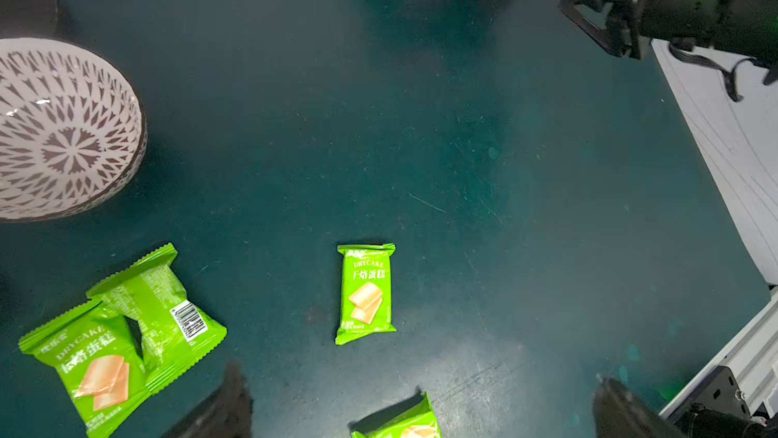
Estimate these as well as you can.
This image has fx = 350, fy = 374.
How far past the fingertips, in the pointing direction, is the patterned bowl at 39,119? Measure in m.

around 0.18m

For alignment with the patterned bowl at 39,119, what lateral step should the arm take? Measure in m.

0.28m to the left

